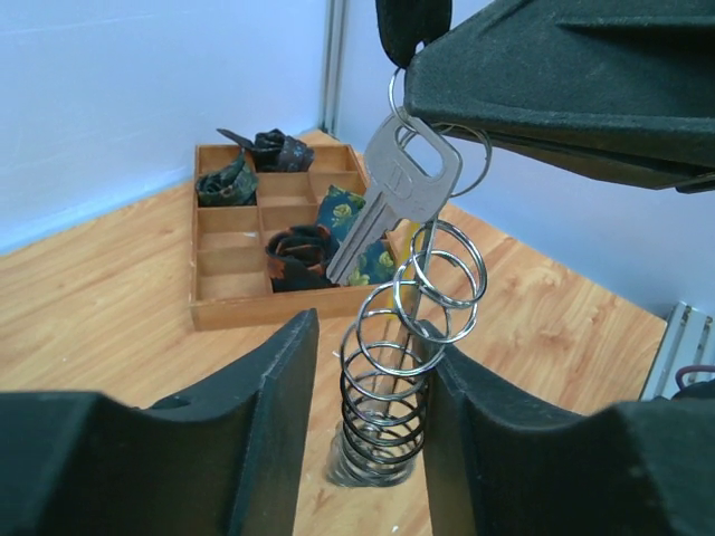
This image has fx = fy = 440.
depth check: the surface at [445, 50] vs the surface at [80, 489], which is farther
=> It would be the surface at [445, 50].
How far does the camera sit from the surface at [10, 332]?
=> About 47.4 centimeters.
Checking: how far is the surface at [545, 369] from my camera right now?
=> 53.6 centimeters or so.
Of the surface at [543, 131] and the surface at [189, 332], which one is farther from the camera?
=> The surface at [189, 332] is the farther one.
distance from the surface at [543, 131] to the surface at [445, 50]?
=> Somewhere around 2.6 centimeters.
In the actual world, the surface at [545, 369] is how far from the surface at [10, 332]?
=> Looks like 61.8 centimeters.
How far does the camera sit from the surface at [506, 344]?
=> Looks like 55.6 centimeters.
